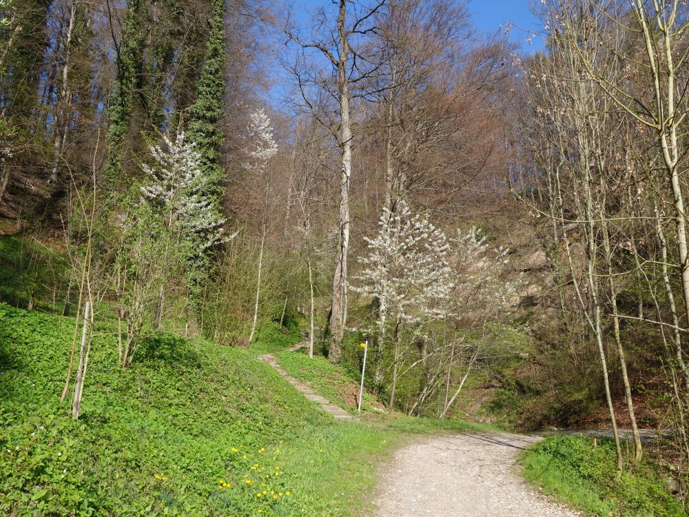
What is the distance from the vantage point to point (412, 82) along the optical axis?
1669cm

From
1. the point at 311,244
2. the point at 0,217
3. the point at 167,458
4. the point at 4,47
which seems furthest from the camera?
the point at 311,244

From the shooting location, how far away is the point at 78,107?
65.7ft

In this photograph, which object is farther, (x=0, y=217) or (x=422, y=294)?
(x=0, y=217)

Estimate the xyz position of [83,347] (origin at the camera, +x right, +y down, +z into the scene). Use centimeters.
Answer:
(-314, 107, 548)

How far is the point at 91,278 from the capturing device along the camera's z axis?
649 centimetres

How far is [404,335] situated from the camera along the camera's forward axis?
14.6 metres

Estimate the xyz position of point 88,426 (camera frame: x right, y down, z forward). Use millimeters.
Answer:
(-2907, 1905, 5176)

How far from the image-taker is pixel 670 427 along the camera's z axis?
682 centimetres

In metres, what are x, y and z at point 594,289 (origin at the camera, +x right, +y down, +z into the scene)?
(3.60, 0.44, 6.55)

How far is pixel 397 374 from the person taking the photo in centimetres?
1394

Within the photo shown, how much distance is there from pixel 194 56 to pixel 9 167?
36.1ft

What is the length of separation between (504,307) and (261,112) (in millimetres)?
18911

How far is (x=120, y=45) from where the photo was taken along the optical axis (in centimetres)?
1880

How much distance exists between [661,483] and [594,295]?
2.61 meters

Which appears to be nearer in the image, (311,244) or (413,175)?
(413,175)

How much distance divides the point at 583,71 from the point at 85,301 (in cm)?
639

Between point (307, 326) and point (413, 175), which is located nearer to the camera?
point (413, 175)

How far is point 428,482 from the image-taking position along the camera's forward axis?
6.58 metres

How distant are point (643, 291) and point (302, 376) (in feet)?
28.4

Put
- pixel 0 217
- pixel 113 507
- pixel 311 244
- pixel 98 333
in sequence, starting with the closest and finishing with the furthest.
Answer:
1. pixel 113 507
2. pixel 98 333
3. pixel 0 217
4. pixel 311 244

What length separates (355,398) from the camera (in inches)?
499

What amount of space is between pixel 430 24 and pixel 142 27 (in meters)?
12.0
